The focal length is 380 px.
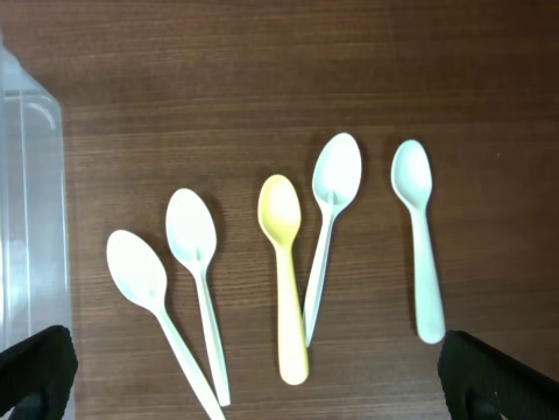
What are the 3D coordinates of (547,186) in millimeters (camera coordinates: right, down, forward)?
(225, -20, 329)

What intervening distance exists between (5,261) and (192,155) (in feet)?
0.499

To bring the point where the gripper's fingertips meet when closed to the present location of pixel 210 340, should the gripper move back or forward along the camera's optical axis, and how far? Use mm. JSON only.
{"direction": "forward", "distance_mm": 189}

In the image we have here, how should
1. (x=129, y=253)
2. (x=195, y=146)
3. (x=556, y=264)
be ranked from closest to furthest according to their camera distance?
(x=129, y=253)
(x=195, y=146)
(x=556, y=264)

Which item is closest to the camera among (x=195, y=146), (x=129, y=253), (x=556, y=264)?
(x=129, y=253)

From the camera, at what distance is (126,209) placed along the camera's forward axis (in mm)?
291

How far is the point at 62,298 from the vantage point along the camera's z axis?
0.278 metres

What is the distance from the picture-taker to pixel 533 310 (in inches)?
12.47

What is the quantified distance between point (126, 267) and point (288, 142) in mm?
160

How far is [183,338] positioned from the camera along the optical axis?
0.937ft

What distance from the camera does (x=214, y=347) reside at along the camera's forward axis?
28.4cm

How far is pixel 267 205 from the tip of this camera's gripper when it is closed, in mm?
204

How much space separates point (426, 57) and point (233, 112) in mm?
173

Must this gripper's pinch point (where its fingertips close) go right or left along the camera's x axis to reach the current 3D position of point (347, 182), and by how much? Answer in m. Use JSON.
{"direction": "right", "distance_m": 0.059}

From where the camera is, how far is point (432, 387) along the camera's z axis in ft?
0.988

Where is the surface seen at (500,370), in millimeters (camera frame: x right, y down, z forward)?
(42, 31, 75)

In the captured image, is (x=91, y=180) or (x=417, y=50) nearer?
(x=91, y=180)

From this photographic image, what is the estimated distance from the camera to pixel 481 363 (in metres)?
0.080

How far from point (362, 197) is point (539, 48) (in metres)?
0.210

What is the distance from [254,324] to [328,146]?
0.494 ft

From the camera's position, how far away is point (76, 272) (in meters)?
0.282

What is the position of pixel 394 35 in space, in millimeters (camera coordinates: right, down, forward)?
(98, -150, 330)

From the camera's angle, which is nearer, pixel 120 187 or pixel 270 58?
pixel 120 187

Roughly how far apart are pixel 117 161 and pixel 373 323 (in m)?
0.240

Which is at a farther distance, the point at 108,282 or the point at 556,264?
the point at 556,264

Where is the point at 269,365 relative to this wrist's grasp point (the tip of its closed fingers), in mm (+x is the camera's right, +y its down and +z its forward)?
(-2, 85, 195)

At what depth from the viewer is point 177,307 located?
28.7 centimetres
